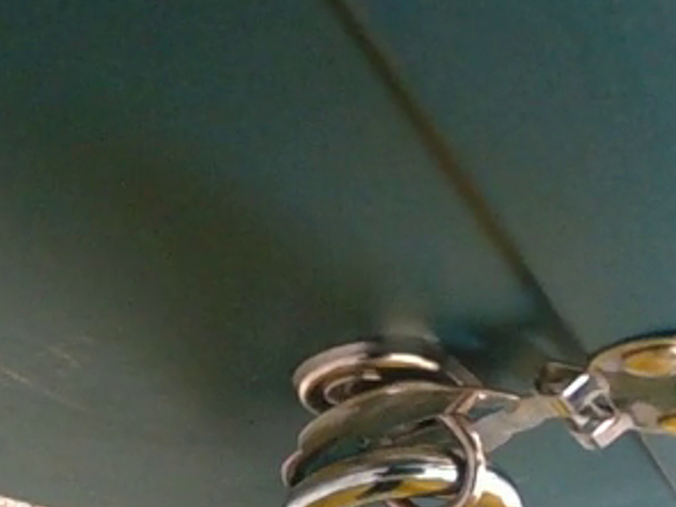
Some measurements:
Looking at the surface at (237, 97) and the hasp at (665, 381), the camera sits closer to the surface at (237, 97).
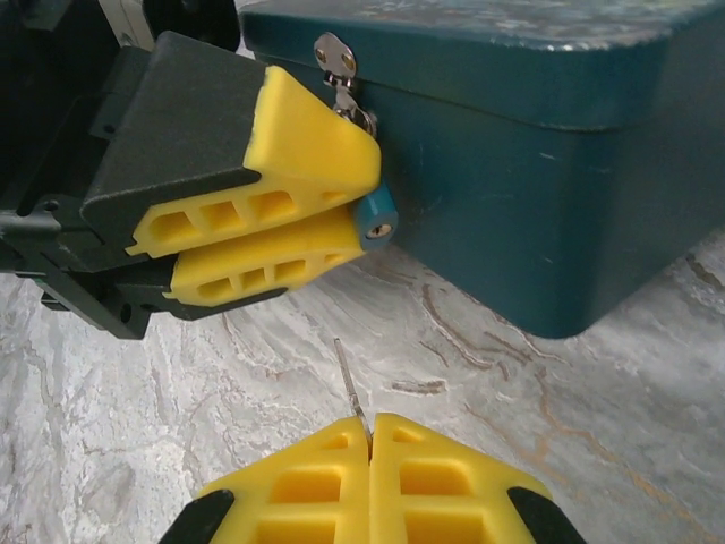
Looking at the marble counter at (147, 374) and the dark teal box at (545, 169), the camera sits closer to the dark teal box.
